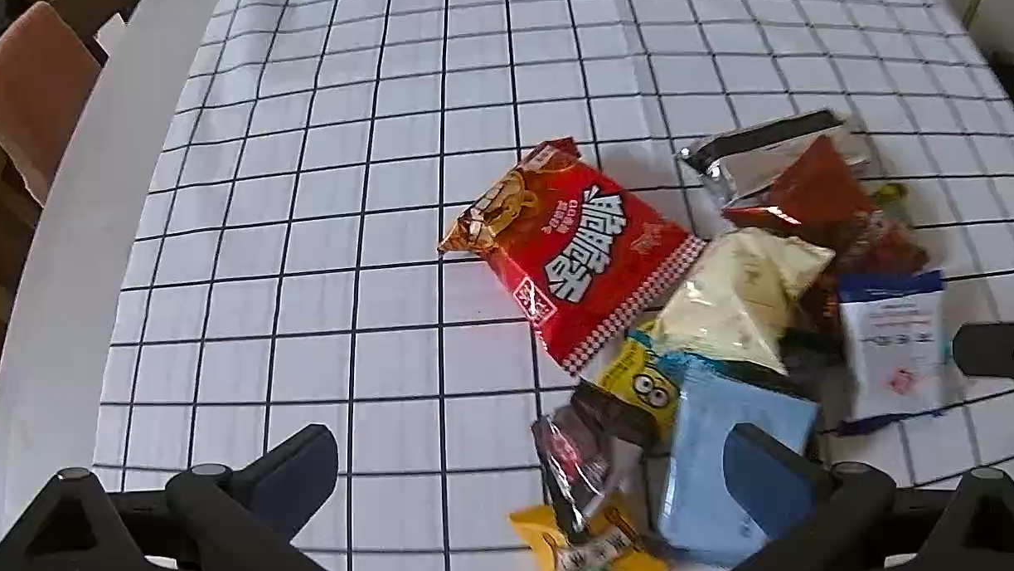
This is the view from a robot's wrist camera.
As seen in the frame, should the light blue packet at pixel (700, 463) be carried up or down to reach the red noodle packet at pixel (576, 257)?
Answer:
Up
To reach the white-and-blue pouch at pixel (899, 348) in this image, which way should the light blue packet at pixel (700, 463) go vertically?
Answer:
Up
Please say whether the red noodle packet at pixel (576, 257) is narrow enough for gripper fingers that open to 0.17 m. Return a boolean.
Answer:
True
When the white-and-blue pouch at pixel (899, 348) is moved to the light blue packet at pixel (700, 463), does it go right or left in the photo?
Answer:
Left
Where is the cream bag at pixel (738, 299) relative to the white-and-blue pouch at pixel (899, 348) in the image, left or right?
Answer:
Left
